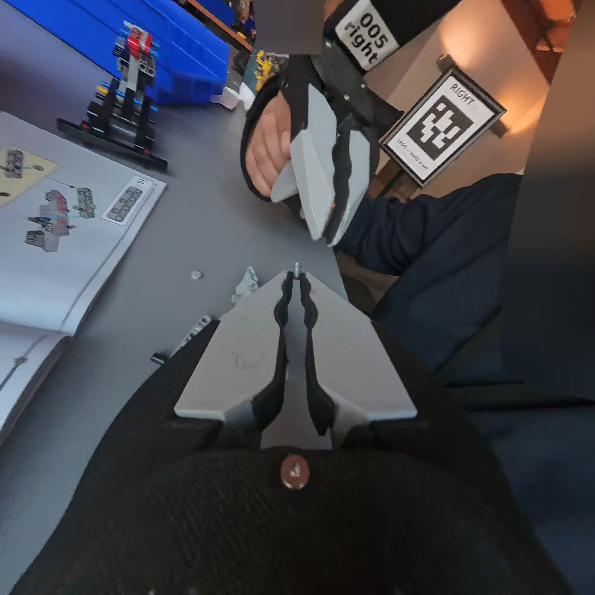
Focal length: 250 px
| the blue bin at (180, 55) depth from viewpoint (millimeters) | 477 |
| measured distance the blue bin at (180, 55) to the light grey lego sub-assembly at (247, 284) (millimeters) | 549 |
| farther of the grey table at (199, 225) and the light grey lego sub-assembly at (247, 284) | grey table |
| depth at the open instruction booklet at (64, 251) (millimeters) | 162 |
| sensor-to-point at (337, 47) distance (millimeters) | 189 |
